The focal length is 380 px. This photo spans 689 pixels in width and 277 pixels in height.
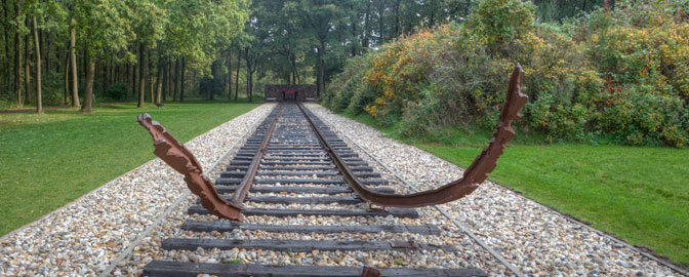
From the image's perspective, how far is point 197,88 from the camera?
60125 mm

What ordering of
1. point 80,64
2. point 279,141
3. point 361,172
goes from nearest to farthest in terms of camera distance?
point 361,172, point 279,141, point 80,64

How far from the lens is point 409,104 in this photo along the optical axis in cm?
1345

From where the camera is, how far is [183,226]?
12.8 ft

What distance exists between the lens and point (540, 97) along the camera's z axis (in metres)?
11.2

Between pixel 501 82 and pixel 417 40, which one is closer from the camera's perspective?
pixel 501 82

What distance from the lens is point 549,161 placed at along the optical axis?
867 centimetres

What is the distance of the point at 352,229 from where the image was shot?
12.8ft

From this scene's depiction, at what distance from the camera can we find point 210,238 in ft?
11.8

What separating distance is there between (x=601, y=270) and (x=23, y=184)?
785 cm

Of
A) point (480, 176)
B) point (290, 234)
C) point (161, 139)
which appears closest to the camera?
point (161, 139)

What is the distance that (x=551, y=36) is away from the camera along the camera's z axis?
1222 cm

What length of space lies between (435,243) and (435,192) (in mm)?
525

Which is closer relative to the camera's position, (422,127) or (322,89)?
(422,127)

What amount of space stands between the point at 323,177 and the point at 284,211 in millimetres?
1938

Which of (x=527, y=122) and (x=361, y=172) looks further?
(x=527, y=122)

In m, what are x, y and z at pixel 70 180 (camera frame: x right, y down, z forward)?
(-4.54, 0.69, 6.34)

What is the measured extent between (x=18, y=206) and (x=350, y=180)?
4304mm

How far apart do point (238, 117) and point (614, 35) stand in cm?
1688

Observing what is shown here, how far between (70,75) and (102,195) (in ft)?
120

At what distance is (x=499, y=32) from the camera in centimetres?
1238

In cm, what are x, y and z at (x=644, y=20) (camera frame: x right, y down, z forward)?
(1029, -406, 1313)

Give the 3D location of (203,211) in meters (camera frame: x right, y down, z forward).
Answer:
(-1.59, 0.83, 4.33)
